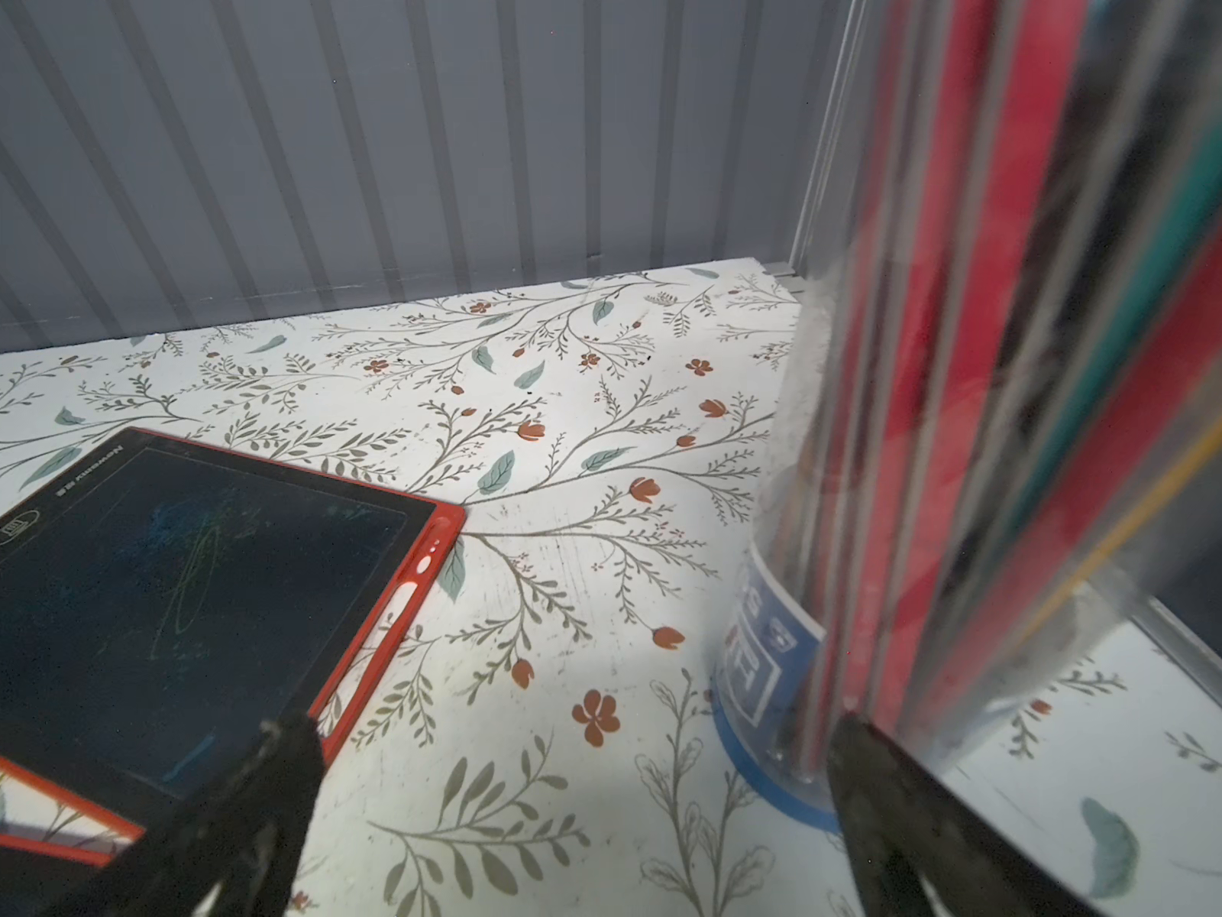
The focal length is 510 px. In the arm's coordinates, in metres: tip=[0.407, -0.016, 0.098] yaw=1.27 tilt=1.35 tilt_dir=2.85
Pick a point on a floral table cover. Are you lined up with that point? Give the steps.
Floral table cover: at (531, 781)
Spot straight below the gripper: (587, 880)
Error right in the image: about -0.018 m
Error up in the image: about 0.024 m
Image right, in the arm's axes = (cos(yaw), sin(yaw)) = (cos(1.27), sin(1.27)) = (0.296, 0.955)
Image up, in the arm's axes = (-sin(yaw), cos(yaw)) = (-0.955, 0.296)
Move = error right * image right + error up * image up = -0.018 * (0.296, 0.955) + 0.024 * (-0.955, 0.296) = (-0.028, -0.010) m
New position = tip + move = (0.407, -0.016) + (-0.028, -0.010) = (0.379, -0.026) m
Distance to move = sqrt((-0.028)^2 + (-0.010)^2) = 0.030 m
Lined up (within 0.02 m)? 0.030 >= 0.02, so no
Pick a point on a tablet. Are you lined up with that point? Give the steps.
Tablet: at (165, 606)
Spot straight below the gripper: (587, 880)
Error right in the image: about -0.172 m
Error up in the image: about 0.082 m
Image right, in the arm's axes = (cos(yaw), sin(yaw)) = (cos(1.27), sin(1.27)) = (0.296, 0.955)
Image up, in the arm's axes = (-sin(yaw), cos(yaw)) = (-0.955, 0.296)
Move = error right * image right + error up * image up = -0.172 * (0.296, 0.955) + 0.082 * (-0.955, 0.296) = (-0.129, -0.140) m
New position = tip + move = (0.407, -0.016) + (-0.129, -0.140) = (0.278, -0.156) m
Distance to move = sqrt((-0.129)^2 + (-0.140)^2) = 0.190 m
Lined up (within 0.02 m)? 0.190 >= 0.02, so no
